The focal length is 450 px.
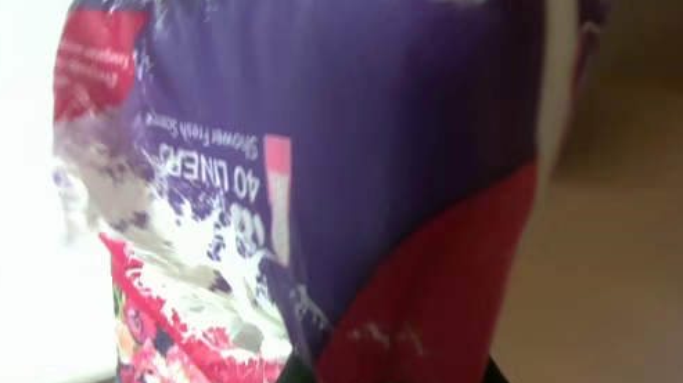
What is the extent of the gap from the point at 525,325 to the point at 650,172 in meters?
0.08

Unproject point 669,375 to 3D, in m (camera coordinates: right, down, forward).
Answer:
(0.108, 0.061, 0.143)

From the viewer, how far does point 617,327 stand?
155 mm

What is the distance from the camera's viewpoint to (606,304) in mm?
157

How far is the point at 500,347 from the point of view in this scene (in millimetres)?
202

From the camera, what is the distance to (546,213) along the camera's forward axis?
0.569 ft

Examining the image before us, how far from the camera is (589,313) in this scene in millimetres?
164

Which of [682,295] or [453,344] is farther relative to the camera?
[682,295]

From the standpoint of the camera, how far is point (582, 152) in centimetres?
15.8

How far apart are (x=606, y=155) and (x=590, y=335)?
6.8 centimetres

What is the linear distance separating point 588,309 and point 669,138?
6.9cm

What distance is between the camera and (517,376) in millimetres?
196

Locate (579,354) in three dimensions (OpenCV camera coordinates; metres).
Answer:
(0.092, 0.063, 0.169)

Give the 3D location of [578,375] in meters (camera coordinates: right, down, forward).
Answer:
(0.092, 0.072, 0.171)

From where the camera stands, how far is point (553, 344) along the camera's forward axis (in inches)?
7.00

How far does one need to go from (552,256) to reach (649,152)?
55mm

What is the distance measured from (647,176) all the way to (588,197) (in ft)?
0.07

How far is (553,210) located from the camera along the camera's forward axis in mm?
171
